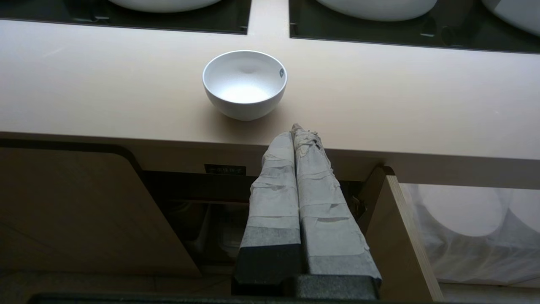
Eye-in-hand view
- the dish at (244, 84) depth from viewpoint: 0.423 metres
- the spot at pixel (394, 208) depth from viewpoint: 0.401 metres
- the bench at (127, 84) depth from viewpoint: 0.436 metres
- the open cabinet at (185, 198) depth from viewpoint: 0.824 metres
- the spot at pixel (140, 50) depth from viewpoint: 0.489 metres
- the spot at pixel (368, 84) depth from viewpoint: 0.471 metres
